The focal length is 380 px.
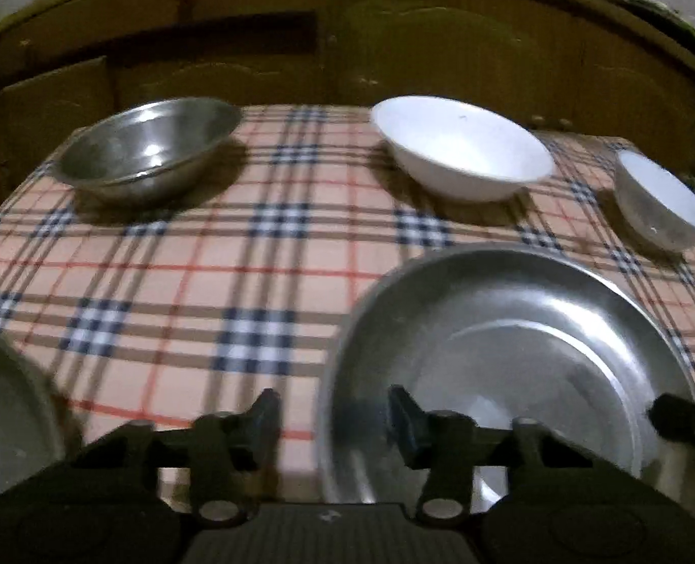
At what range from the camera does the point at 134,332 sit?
0.19 metres

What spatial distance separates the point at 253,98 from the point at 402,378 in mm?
554

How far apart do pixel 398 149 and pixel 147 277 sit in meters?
0.19

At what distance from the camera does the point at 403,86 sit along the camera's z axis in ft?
1.77

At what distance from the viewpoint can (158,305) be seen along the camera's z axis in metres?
0.20

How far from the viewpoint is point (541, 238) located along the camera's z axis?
277 mm

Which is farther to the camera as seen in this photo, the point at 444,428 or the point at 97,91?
the point at 97,91

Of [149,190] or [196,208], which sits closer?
[149,190]

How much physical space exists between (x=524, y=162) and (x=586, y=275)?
131 millimetres

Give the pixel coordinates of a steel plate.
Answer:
(511, 350)

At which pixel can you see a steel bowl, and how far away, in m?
(146, 148), 0.304 m

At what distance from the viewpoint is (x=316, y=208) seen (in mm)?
274

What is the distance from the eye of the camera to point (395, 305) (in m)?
0.19

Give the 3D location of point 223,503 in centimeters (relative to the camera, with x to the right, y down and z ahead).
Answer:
(-2.3, 4.1, 5.9)

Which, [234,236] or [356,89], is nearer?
[234,236]

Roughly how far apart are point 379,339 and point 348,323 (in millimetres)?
20

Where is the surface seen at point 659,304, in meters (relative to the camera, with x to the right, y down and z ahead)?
(0.263, 0.012, 0.239)

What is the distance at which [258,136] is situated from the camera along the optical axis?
0.36m

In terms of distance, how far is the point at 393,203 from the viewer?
285 millimetres
